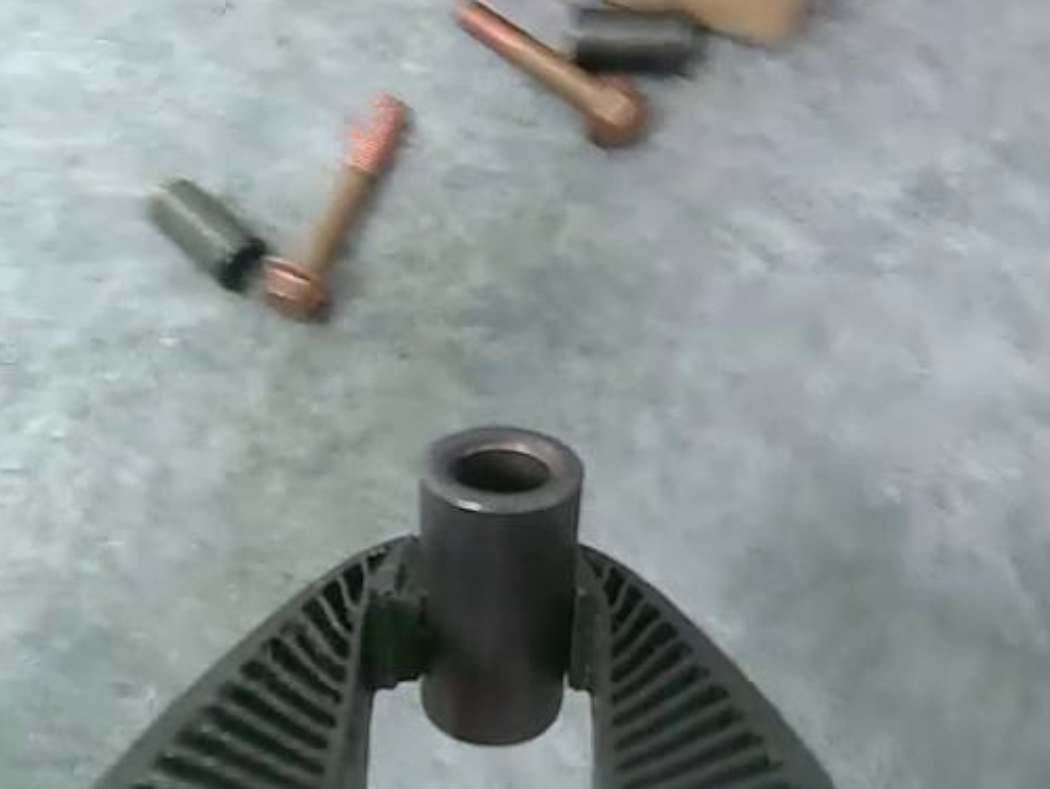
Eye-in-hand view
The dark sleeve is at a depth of 4 inches.
